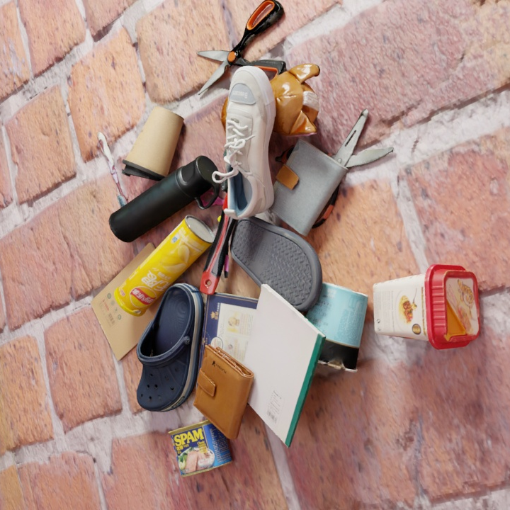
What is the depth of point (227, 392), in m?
1.069
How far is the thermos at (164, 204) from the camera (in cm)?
122.2
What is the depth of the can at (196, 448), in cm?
115.8
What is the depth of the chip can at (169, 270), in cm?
121.0
